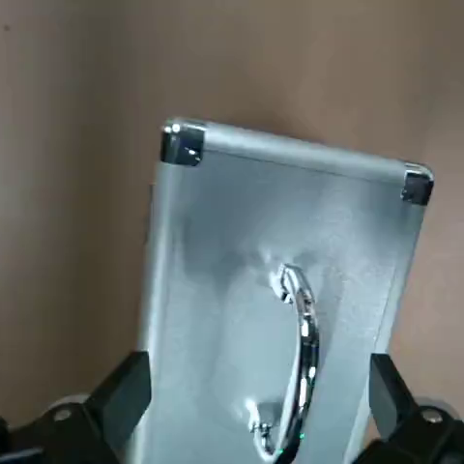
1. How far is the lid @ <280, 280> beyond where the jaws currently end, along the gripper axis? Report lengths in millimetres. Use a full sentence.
Only counting the approach direction, the lid @ <280, 280> is forward of the fingertip plane by 51 mm.
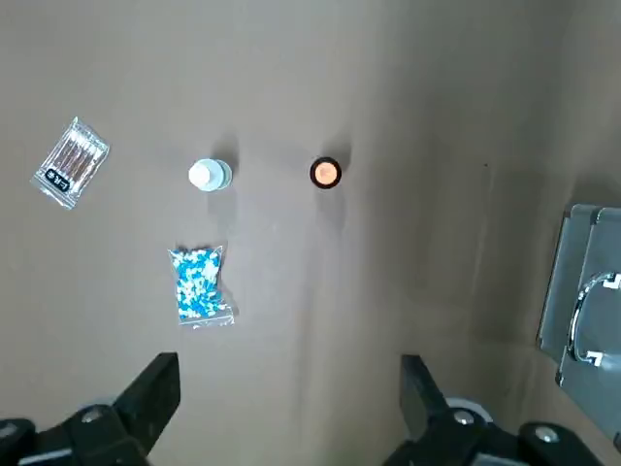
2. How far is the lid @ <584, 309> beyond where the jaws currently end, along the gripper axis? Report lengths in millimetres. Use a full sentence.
Only counting the approach direction, the lid @ <584, 309> is forward of the fingertip plane by 286 mm.
